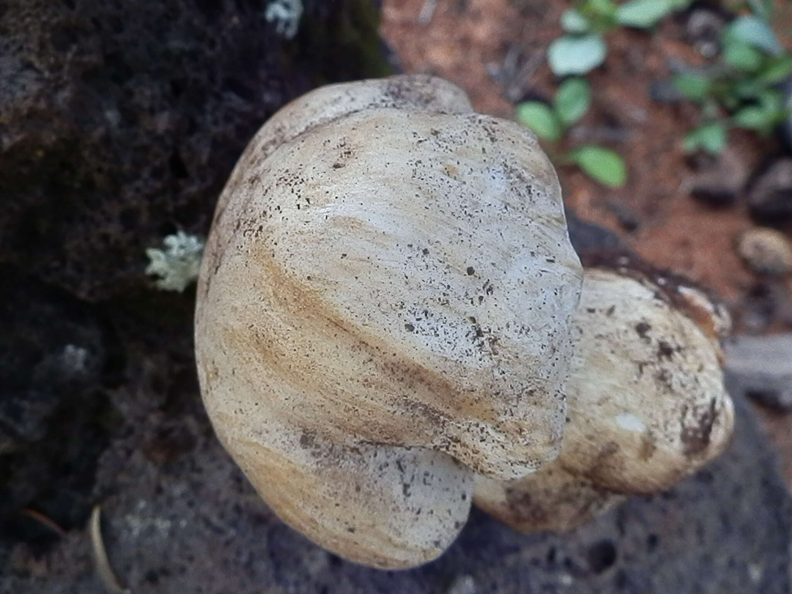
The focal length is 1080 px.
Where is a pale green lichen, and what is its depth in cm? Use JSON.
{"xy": [176, 261], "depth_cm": 22.4}
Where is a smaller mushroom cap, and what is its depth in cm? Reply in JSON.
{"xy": [626, 401], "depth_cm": 20.8}
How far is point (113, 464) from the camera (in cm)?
23.8
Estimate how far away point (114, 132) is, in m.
0.21
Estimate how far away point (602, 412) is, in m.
0.21
